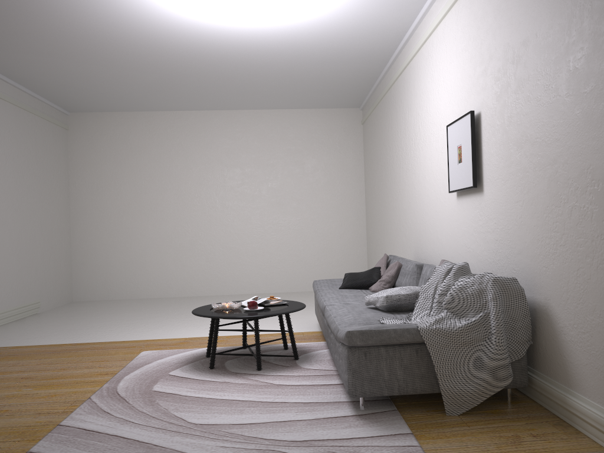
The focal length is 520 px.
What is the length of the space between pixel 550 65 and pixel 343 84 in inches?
201

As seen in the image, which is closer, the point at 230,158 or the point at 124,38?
the point at 124,38

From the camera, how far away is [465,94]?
4178mm

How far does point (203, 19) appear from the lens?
5.21 meters

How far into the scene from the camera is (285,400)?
327cm

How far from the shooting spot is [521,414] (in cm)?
292

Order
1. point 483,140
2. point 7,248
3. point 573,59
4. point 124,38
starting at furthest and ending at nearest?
point 7,248
point 124,38
point 483,140
point 573,59

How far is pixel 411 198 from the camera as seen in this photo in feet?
19.7

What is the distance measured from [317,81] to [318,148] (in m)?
1.86

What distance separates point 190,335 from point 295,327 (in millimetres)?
1141

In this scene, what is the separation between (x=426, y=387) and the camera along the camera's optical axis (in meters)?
3.02

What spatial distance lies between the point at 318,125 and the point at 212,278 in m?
3.26

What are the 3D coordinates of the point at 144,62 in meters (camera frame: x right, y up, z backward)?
(-2.20, 2.03, -6.43)

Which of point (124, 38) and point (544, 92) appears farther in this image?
point (124, 38)

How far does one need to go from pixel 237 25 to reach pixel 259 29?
252 mm

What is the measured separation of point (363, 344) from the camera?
9.66 feet

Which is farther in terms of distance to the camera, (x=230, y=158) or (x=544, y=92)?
(x=230, y=158)

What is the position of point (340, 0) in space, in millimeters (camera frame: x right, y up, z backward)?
(159, 2114, -4884)

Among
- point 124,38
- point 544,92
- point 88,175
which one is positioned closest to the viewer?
point 544,92

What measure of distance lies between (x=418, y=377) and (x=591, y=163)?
147 cm

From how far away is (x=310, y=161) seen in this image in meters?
9.21

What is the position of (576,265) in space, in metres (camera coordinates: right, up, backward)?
(1.30, -0.19, -2.67)

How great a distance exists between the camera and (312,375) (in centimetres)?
381
